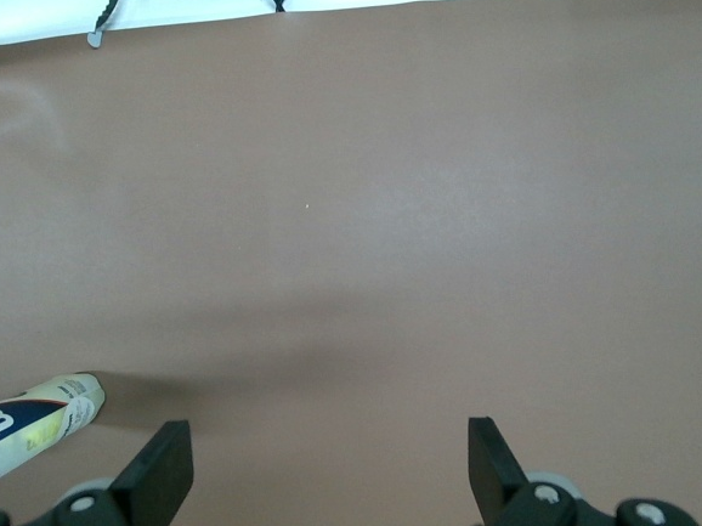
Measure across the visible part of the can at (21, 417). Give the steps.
Real size: about 6.9 cm
Edge pixels: (9, 399), (42, 451)
Size in the image = sqrt((42 - 9)^2 + (451 - 399)^2) = 62 px
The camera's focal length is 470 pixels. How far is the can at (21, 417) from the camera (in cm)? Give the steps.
Depth = focal length * real size / size in the image = 470 * 6.9 / 62 = 52.3 cm
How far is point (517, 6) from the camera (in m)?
0.625
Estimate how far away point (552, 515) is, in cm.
9.6
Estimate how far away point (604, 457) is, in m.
0.633
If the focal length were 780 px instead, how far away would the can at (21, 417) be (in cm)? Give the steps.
Depth = focal length * real size / size in the image = 780 * 6.9 / 62 = 86.8 cm
